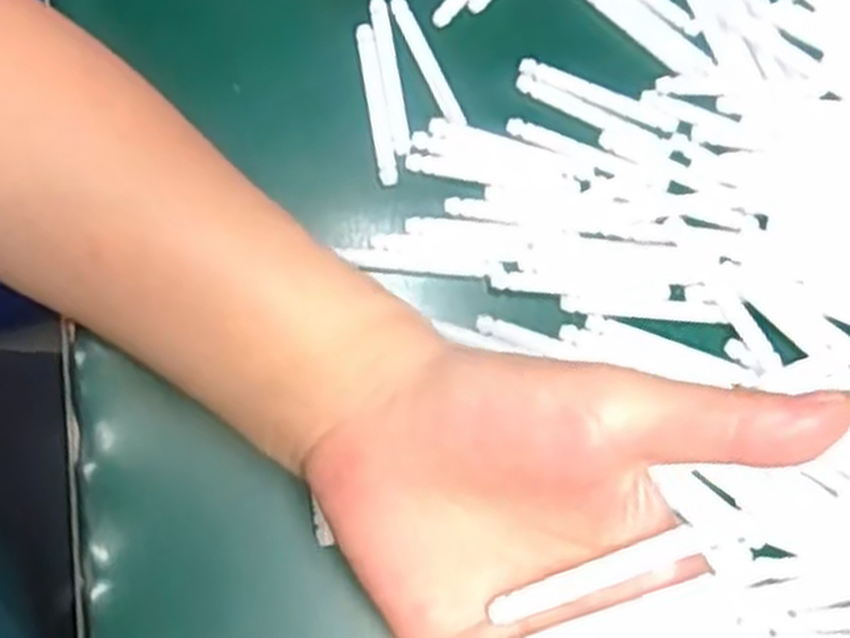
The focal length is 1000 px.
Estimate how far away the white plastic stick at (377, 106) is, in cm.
34.9
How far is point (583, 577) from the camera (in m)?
0.240
